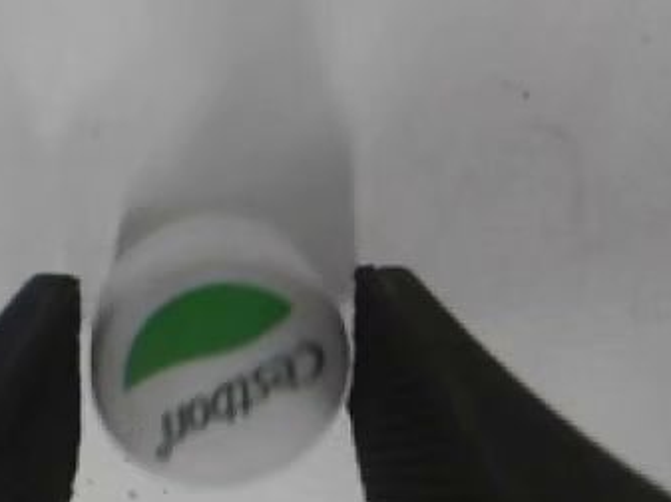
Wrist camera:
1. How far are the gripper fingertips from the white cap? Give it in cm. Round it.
It's 1 centimeter.
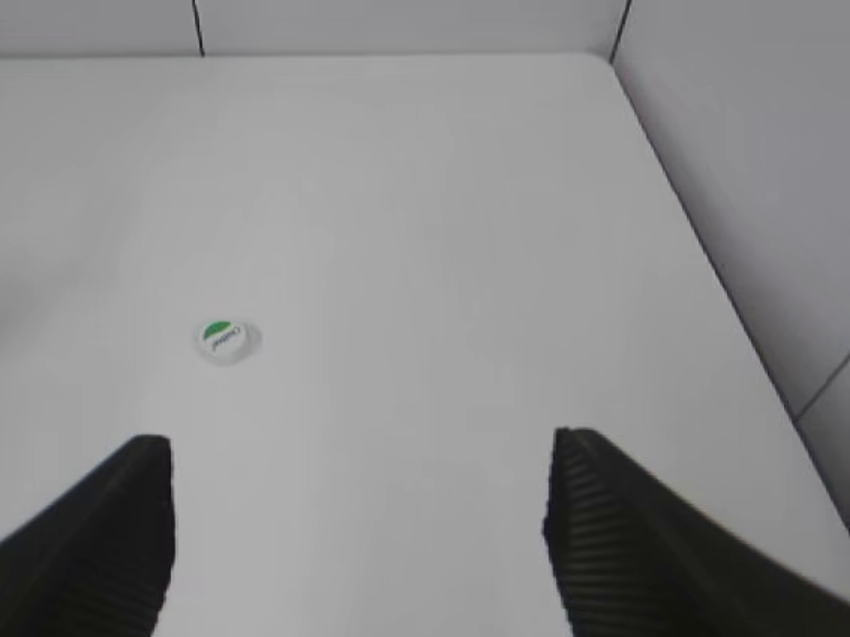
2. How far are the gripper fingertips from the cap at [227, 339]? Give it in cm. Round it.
It's 36 centimeters.
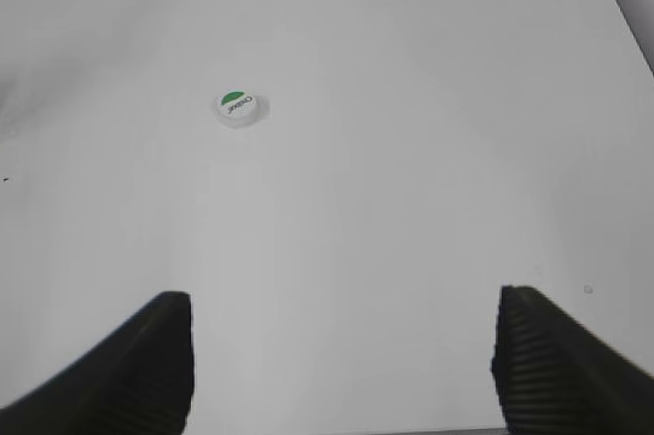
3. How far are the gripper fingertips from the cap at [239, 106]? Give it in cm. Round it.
It's 36 centimeters.
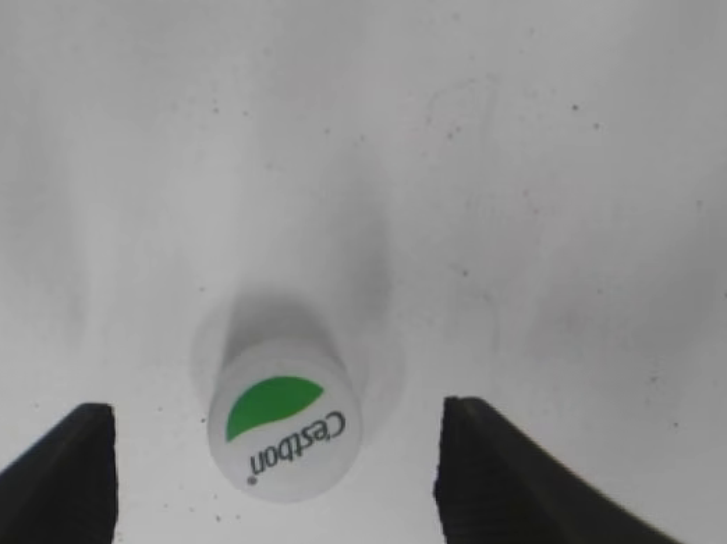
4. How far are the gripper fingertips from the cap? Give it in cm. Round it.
It's 1 centimeter.
